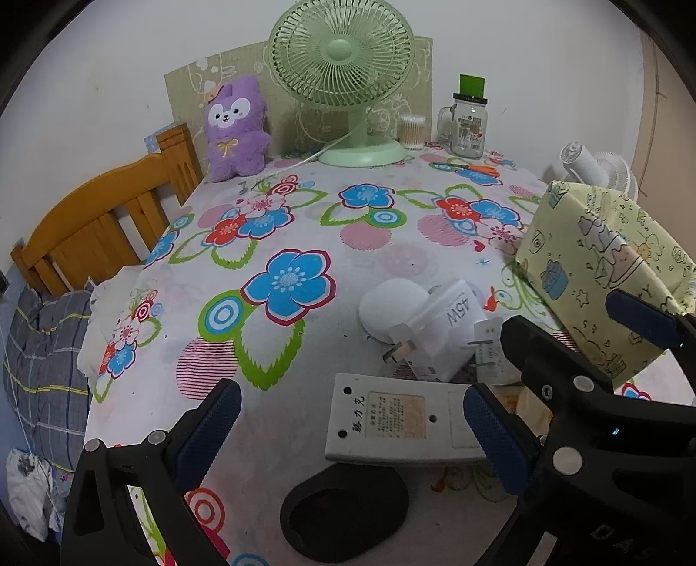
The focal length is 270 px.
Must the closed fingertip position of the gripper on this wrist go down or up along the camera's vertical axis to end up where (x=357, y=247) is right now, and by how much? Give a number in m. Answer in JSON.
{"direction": "up", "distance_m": 0.090}

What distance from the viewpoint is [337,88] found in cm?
29.4

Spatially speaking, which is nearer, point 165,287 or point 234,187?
point 165,287

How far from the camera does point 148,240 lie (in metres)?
0.559

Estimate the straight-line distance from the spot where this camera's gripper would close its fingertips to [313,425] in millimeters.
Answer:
48

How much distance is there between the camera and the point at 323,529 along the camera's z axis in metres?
0.098

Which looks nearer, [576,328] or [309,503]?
[309,503]

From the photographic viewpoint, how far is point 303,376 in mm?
172

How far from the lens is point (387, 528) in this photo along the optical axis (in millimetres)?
101

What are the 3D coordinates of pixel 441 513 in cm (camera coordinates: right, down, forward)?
(4.9, 11.4, 10.7)

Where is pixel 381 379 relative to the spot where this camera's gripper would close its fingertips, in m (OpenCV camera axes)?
(0.016, 0.004, 0.003)

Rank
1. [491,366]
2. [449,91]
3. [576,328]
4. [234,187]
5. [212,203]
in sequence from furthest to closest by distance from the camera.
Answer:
[449,91] > [234,187] > [212,203] > [576,328] > [491,366]

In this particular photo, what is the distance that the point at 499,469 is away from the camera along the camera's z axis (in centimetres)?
6.8

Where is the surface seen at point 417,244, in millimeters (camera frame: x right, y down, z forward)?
(67, -60, 259)

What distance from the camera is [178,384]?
16.8 centimetres

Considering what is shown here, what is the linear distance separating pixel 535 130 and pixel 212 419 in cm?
92.4

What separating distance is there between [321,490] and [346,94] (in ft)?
1.462

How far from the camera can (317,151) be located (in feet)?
1.646

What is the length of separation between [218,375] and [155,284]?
17.1cm

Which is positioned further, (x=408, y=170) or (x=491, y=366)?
(x=408, y=170)

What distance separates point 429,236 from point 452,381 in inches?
6.49

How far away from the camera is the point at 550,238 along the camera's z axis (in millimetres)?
174

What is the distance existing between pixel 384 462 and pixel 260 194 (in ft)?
1.285

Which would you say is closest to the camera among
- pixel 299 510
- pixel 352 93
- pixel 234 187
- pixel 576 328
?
pixel 299 510

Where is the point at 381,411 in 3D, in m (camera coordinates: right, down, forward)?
(0.014, 0.051, 0.120)

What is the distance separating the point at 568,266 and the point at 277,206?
13.50 inches

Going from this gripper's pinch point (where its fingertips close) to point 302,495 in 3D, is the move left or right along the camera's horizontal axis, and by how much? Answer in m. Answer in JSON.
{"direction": "left", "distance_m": 0.024}
